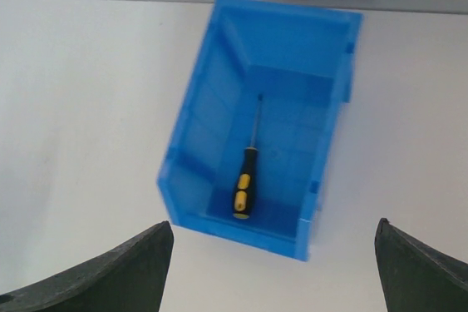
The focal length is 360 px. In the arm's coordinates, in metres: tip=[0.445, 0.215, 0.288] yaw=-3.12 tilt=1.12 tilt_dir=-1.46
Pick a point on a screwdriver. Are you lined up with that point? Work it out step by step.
Screwdriver: at (245, 187)
Spot straight below the gripper: (319, 257)
Error right in the picture ≈ -0.080 m
Error up in the picture ≈ 0.078 m
Picture right, in the arm's axes = (cos(yaw), sin(yaw)) = (cos(-3.12), sin(-3.12)) = (-1.000, -0.022)
Picture up, in the arm's axes = (-sin(yaw), cos(yaw)) = (0.022, -1.000)
Move = error right × picture right + error up × picture up = -0.080 × (-1.000, -0.022) + 0.078 × (0.022, -1.000) = (0.082, -0.076) m
Goal = tip + move = (0.445, 0.215) + (0.082, -0.076) = (0.527, 0.139) m
Distance to move = √(0.082² + (-0.076)²) = 0.112 m
Lined up (within 0.02 m)? 0.112 ≥ 0.02, so no
